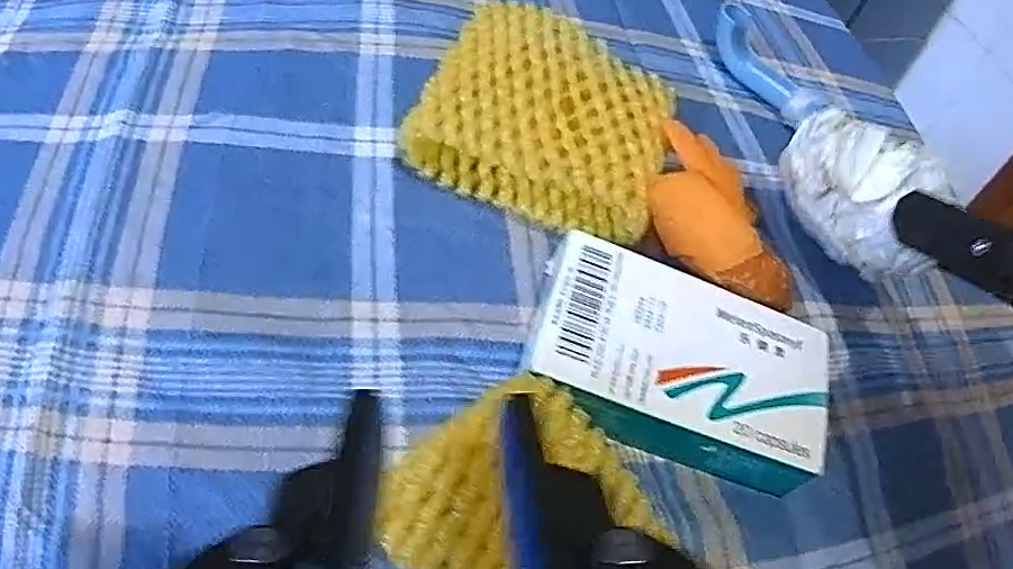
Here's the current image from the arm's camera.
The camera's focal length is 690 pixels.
Question: Tell me if the yellow sponge at (528, 120) is wider than 6 centimeters.
[1] Yes
[2] No
Answer: 1

Question: Estimate depth: the yellow sponge at (528, 120).
[1] 2.9 centimeters
[2] 11.0 centimeters
[3] 21.5 centimeters
[4] 5.6 centimeters
Answer: 3

Question: So how far is the blue checked cloth at (66, 258) from the yellow sponge at (528, 120)?
[1] 14.5 centimeters
[2] 28.6 centimeters
[3] 7.4 centimeters
Answer: 1

